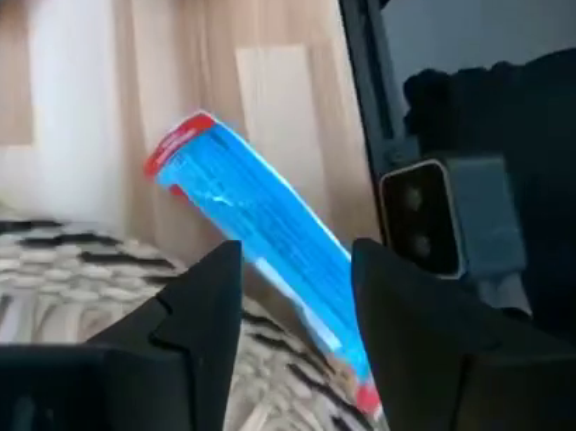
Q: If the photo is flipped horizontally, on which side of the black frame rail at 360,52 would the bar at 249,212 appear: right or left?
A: right
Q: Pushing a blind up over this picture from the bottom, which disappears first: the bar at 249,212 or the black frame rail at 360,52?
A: the bar
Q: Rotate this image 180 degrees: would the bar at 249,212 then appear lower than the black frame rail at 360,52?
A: no
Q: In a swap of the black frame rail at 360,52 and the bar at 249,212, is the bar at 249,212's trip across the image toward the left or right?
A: right
